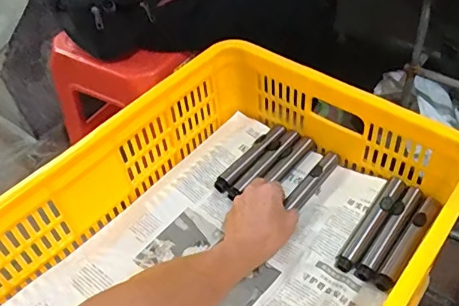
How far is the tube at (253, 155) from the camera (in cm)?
74.4
